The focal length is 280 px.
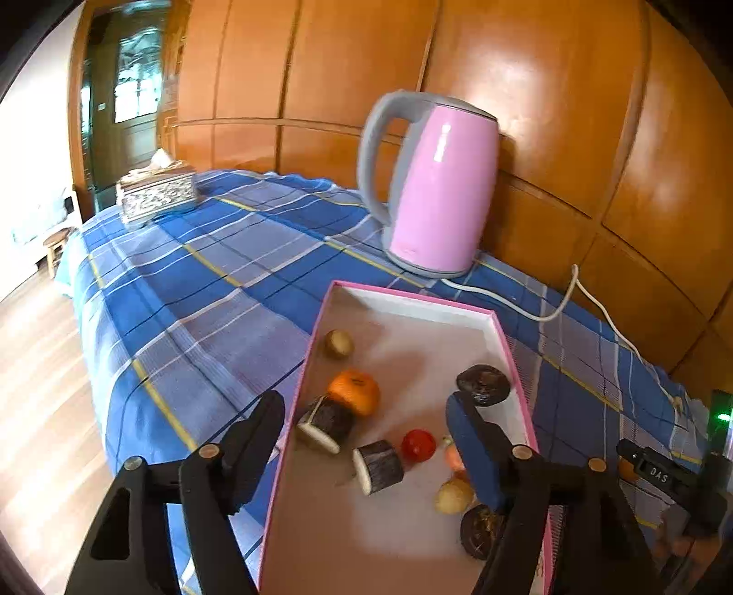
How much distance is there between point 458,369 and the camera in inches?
10.43

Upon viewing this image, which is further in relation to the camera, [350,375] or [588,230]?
[588,230]

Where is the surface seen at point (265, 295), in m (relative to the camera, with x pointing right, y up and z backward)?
(-0.115, 0.027, -0.311)

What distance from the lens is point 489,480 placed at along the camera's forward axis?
65mm

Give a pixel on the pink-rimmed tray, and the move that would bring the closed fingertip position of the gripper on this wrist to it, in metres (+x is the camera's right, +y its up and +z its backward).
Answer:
(428, 362), offset (0.062, -0.008, -0.136)

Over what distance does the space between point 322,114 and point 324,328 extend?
56.7 cm

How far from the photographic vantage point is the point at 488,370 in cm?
23.6

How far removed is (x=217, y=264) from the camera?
0.34 metres

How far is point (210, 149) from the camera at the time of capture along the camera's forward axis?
0.79 meters

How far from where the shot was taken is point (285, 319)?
28.5cm

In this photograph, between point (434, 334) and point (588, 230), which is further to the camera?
point (588, 230)

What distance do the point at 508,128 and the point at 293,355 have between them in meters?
0.50

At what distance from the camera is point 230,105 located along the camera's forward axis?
2.098 ft

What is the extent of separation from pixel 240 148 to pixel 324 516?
94.6cm

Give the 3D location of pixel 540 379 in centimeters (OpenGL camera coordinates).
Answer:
(20.5, -7.1, -27.6)

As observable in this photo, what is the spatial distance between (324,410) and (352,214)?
0.42 metres

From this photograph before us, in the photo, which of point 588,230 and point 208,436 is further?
point 588,230

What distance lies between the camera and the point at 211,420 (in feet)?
0.61
